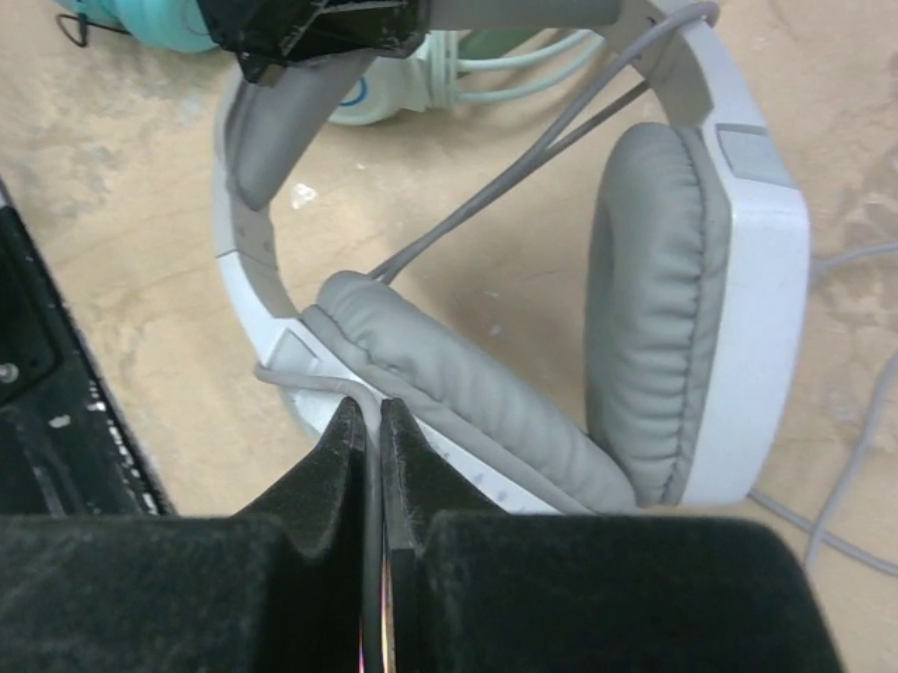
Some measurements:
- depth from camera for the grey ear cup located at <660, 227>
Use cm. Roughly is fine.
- 16 cm
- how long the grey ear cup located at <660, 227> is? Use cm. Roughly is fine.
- 11 cm
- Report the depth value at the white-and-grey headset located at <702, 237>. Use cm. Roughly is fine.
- 16 cm
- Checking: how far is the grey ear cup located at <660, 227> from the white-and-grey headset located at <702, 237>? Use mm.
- 11 mm
